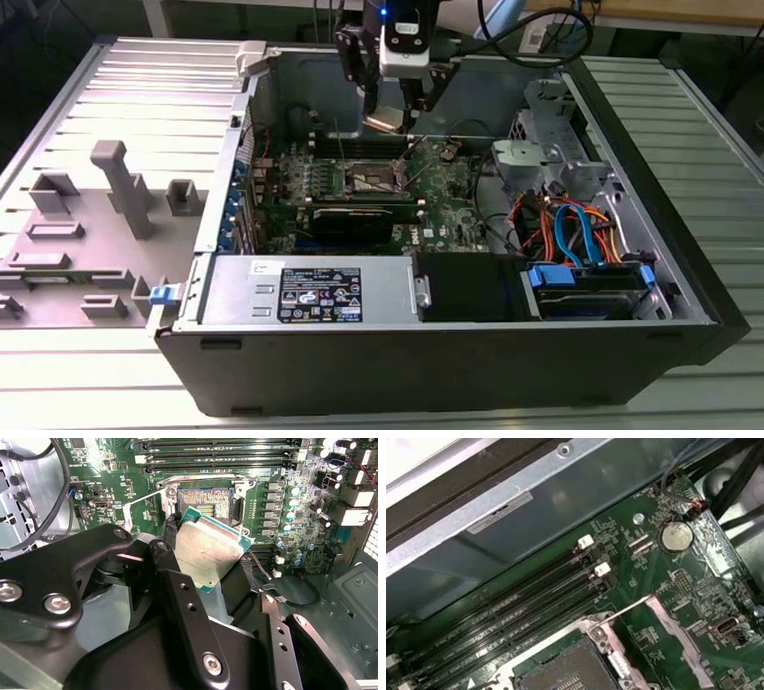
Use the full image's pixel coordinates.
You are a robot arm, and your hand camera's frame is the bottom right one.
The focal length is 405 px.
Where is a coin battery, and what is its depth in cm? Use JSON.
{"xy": [676, 538], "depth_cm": 26.7}
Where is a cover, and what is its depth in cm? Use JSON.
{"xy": [682, 642], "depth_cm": 26.2}
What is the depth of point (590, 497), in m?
0.219
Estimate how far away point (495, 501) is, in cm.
12.6
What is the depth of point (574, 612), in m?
0.270
